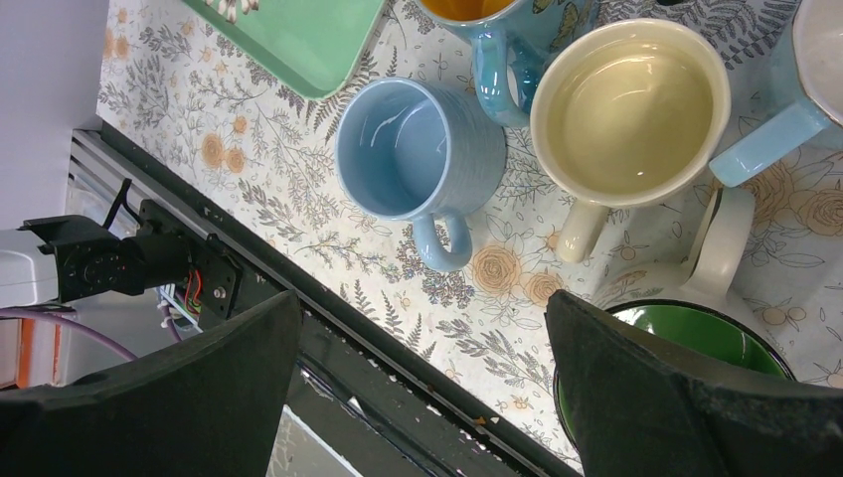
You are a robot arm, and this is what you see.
1. Measured horizontally, which is nearer the left border of the photo: the light blue mug at (420, 141) or the cream mug at (633, 94)?
the light blue mug
2. One person says the light blue mug at (420, 141) is left of the cream mug at (633, 94) in the camera view; another says right. Which word did the mistaken person use: right or left?
right
3. If the arm drove the camera straight at either of the light blue mug at (420, 141) or the blue-handled mug at (516, 30) at the same speed, which would leave more time to stop before impact?
the light blue mug
